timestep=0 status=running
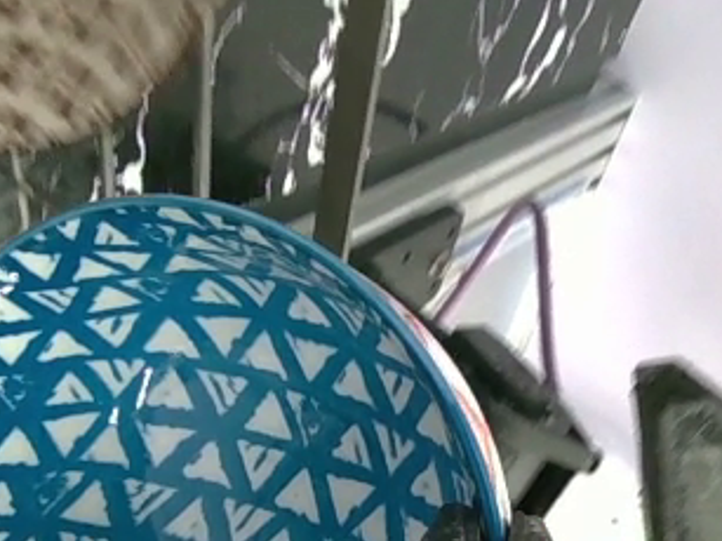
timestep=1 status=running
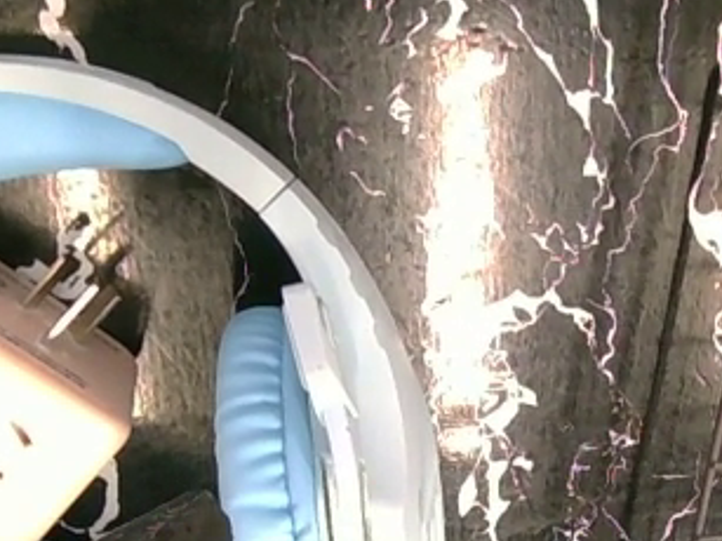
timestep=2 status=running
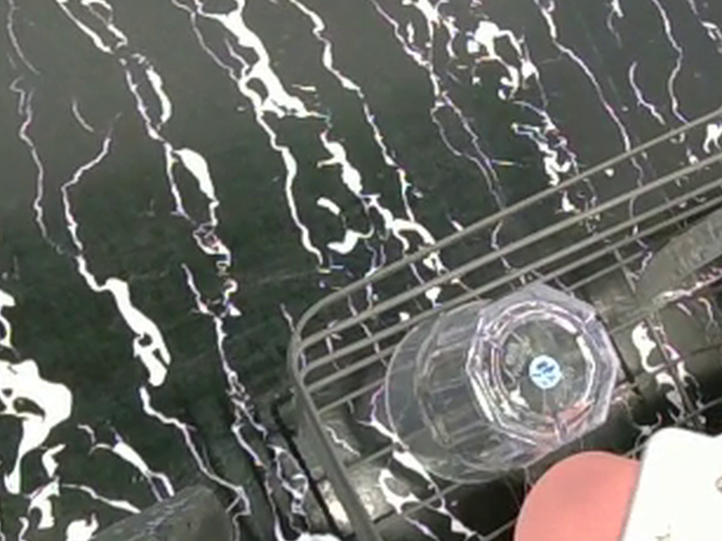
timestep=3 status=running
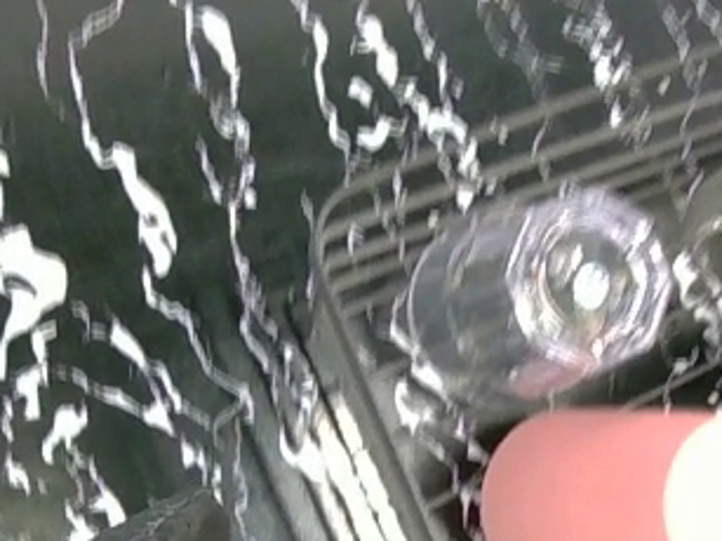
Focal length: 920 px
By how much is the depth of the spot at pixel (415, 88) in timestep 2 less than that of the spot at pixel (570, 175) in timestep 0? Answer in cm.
13.7 cm
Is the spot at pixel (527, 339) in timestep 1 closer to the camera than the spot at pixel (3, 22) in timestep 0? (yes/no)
no
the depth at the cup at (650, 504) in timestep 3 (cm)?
27.7 cm
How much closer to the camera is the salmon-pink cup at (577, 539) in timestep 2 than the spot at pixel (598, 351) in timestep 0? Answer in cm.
40.4 cm
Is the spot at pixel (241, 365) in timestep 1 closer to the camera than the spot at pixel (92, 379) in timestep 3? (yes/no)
yes
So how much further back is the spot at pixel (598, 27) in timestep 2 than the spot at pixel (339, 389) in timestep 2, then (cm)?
10.0 cm
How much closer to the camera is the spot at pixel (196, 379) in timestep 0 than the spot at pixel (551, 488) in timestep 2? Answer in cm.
20.8 cm
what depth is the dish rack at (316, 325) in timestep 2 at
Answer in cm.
45.8 cm
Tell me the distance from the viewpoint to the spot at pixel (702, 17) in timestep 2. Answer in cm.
57.3 cm
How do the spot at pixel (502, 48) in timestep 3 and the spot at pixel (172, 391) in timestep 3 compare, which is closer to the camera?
the spot at pixel (172, 391) in timestep 3
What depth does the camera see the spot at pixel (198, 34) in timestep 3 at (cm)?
42.7 cm
